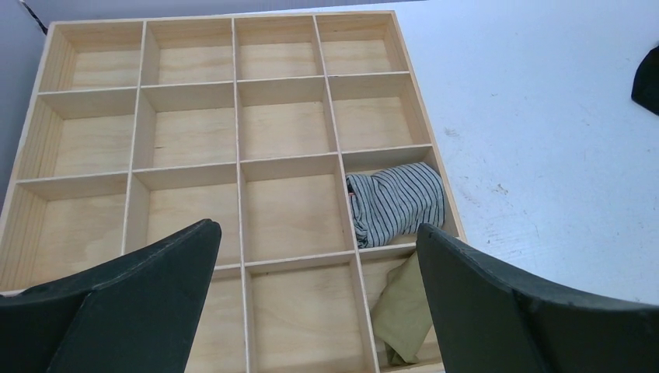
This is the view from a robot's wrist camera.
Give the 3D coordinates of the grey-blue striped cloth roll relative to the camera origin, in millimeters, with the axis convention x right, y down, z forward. 73, 6, 358
